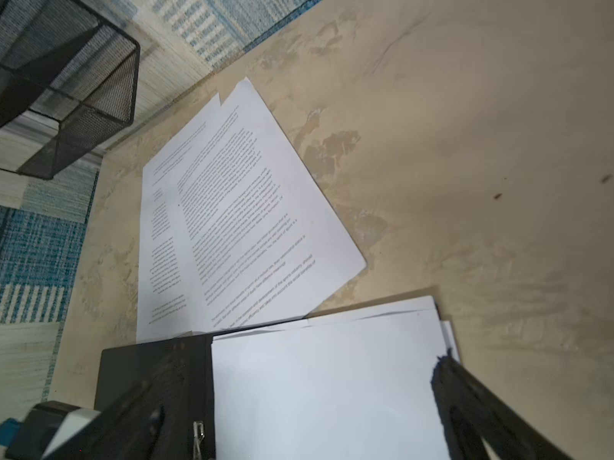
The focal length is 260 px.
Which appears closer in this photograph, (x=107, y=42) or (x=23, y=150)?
(x=107, y=42)

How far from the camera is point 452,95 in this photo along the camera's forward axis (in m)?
0.196

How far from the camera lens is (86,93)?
0.456 meters

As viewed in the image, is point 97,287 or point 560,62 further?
point 97,287

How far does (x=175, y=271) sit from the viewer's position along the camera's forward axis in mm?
346

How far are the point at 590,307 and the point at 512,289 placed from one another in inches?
1.26

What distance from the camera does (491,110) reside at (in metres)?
0.179

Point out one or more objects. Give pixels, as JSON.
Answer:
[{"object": "black wire-mesh rack", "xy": [47, 100]}]

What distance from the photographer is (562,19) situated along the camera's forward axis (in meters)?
0.168

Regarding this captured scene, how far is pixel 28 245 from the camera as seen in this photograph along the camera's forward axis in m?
0.544

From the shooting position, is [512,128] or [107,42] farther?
[107,42]

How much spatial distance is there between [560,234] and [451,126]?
9.4cm

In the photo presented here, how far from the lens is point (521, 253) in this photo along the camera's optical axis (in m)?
0.154

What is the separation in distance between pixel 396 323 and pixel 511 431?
12.2cm

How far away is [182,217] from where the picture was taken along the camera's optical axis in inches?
14.33

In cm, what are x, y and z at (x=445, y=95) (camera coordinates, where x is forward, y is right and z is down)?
(19.9, 10.7, -9.8)

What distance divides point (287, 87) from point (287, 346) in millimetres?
263

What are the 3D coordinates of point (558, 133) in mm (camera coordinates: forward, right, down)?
(156, 153, -55)
